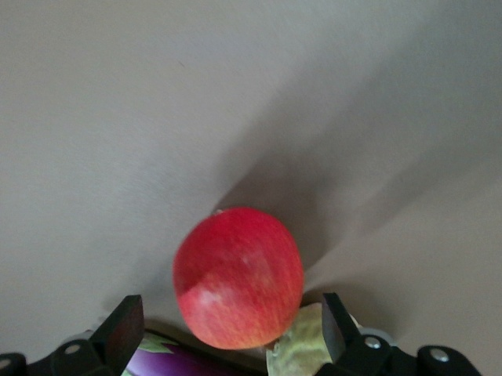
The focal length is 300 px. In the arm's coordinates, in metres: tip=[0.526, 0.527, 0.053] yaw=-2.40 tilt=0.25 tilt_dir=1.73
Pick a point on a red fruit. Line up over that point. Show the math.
Red fruit: pixel (238, 272)
Going straight down, the gripper lands at: (232, 299)
Offset right in the picture ≈ 0.005 m
Offset up in the picture ≈ 0.025 m
Picture right, in the arm's axes = (cos(yaw), sin(yaw)) = (cos(-2.40), sin(-2.40)) = (-0.737, -0.675)
Picture up, in the arm's axes = (-sin(yaw), cos(yaw)) = (0.675, -0.737)
Move = offset right × picture right + offset up × picture up = 0.005 × (-0.737, -0.675) + 0.025 × (0.675, -0.737) = (0.013, -0.022) m
Goal = tip + move = (0.526, 0.527) + (0.013, -0.022) = (0.539, 0.505) m
Distance to move = √(0.013² + (-0.022)²) = 0.026 m
Lined up before moving (within 0.02 m)? 0.026 ≥ 0.02, so no
